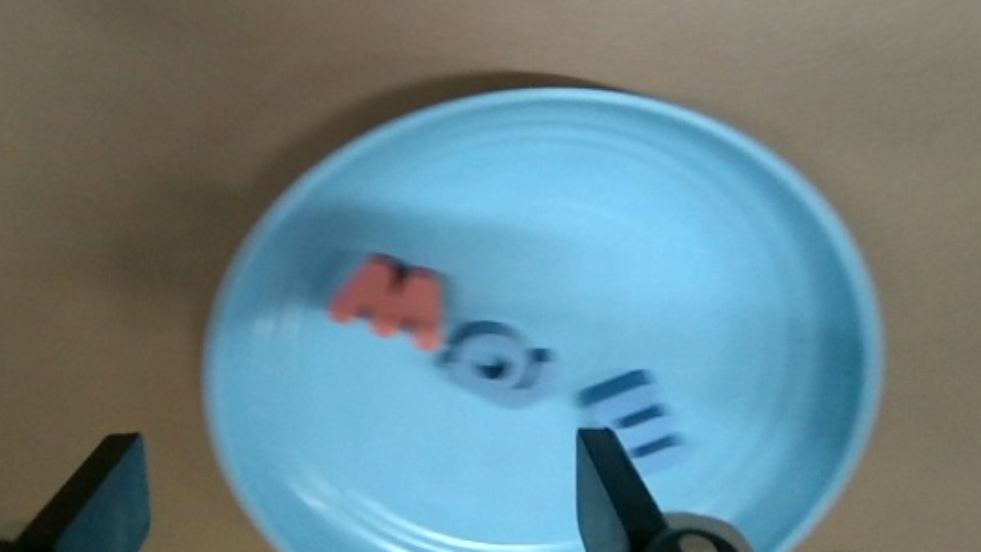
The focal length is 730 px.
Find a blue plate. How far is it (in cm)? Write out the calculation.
Location: (614, 228)
Opposite edges: (215, 438), (862, 263)
Size in the image = √((862 - 215)² + (438 - 263)²) = 670 px
Physical size ≈ 19.1 cm
Depth = focal length × physical size / size in the image = 730 × 19.1 / 670 = 20.8 cm
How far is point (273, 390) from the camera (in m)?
0.230
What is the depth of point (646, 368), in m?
0.231
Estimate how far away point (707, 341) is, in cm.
22.7
